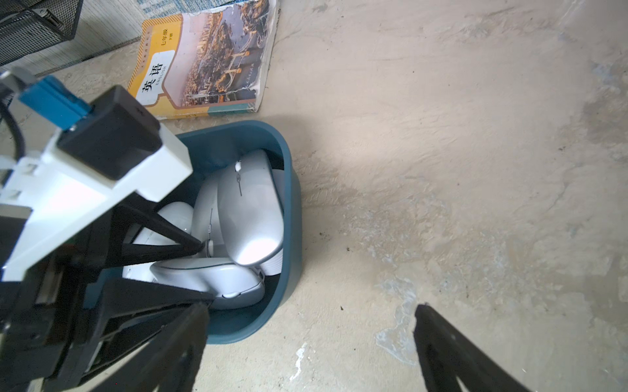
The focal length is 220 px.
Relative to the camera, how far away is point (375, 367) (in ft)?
0.574

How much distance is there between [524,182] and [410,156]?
91mm

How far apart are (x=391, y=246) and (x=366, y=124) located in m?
0.123

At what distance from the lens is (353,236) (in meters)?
0.210

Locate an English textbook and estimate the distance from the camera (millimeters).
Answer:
(203,61), 332 millimeters

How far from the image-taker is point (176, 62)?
353 mm

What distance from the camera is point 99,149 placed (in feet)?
0.344

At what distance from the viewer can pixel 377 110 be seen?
0.797ft

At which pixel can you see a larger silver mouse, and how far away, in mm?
(249, 206), 189 mm

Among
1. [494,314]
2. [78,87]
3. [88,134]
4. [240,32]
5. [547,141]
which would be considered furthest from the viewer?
[78,87]

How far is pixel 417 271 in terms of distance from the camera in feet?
0.613

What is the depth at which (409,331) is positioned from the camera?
6.92 inches

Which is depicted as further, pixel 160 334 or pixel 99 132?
pixel 99 132

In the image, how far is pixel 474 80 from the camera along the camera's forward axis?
224 millimetres

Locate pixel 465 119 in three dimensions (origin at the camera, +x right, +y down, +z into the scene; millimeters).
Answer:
(151, -67, 214)

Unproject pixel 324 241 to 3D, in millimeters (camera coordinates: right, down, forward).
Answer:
(14, 43, 216)

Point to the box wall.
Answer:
(292, 210)

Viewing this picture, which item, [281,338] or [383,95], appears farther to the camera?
[383,95]

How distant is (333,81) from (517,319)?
271 mm

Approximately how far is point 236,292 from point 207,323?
0.095 metres
